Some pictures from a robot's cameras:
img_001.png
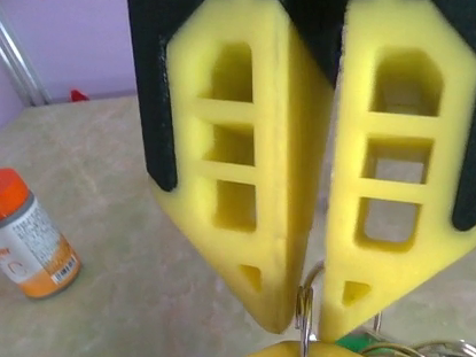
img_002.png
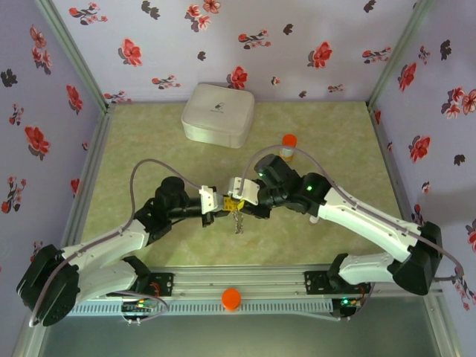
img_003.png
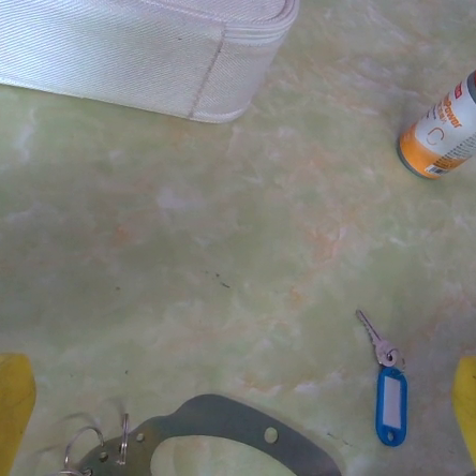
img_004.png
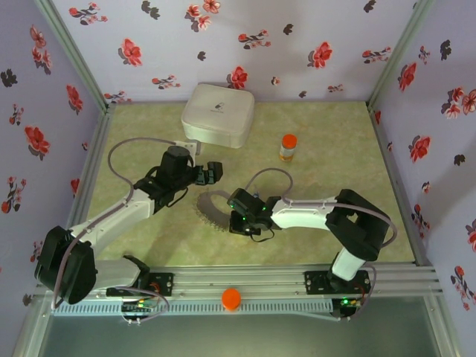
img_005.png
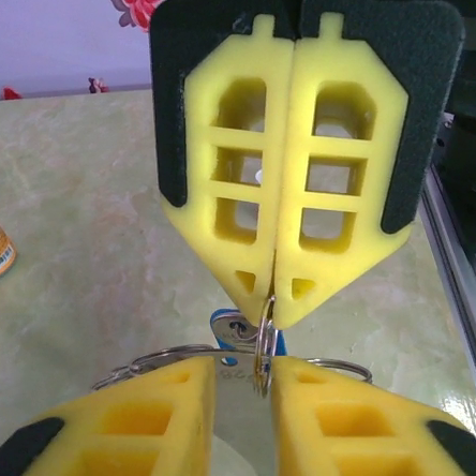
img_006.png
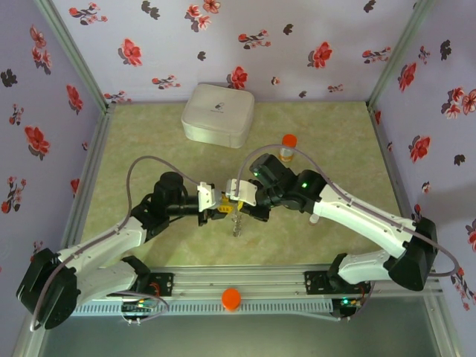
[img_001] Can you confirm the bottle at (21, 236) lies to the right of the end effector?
nope
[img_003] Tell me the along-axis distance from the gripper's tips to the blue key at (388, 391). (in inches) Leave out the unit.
4.7
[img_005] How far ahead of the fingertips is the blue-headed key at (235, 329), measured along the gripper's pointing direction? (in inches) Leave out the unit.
0.5
